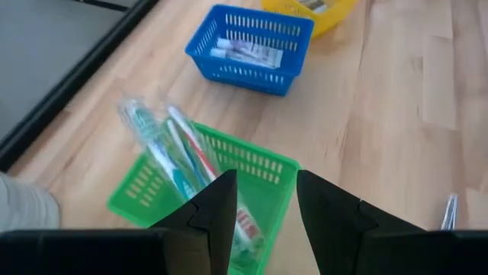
Operator: Estimate the gripper-frame move that brings the fingertips to the white cap at (224, 43). Roughly is fine. Say it as you would aloud.
Robot: Left two inches, then up three inches, then forward twelve inches
